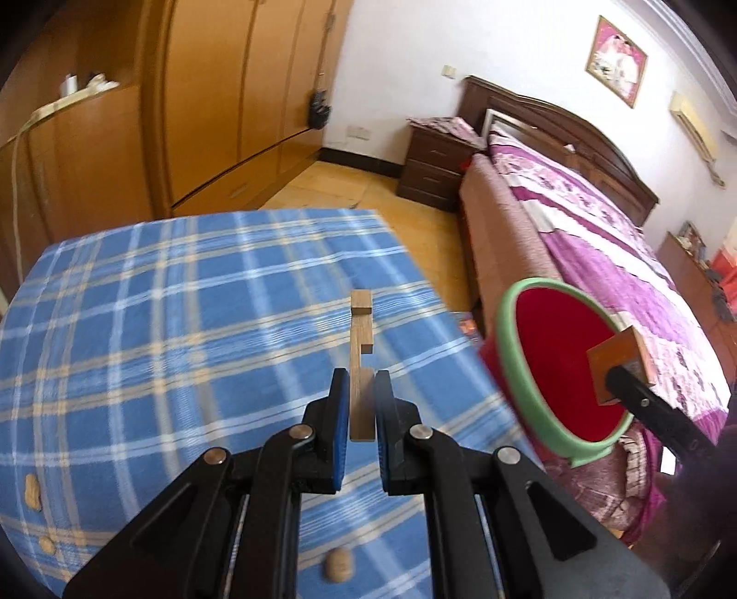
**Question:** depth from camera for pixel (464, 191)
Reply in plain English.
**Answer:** The z-distance from the camera to pixel (464, 191) is 1.52 m.

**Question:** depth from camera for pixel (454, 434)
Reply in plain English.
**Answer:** The z-distance from the camera to pixel (454, 434) is 0.20 m.

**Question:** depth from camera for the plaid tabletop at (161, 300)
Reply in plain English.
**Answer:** The z-distance from the camera to the plaid tabletop at (161, 300) is 0.23 m.

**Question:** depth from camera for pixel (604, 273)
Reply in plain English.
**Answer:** The z-distance from the camera to pixel (604, 273) is 0.58 m.

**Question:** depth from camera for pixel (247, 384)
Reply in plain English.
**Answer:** The z-distance from the camera to pixel (247, 384) is 0.20 m.

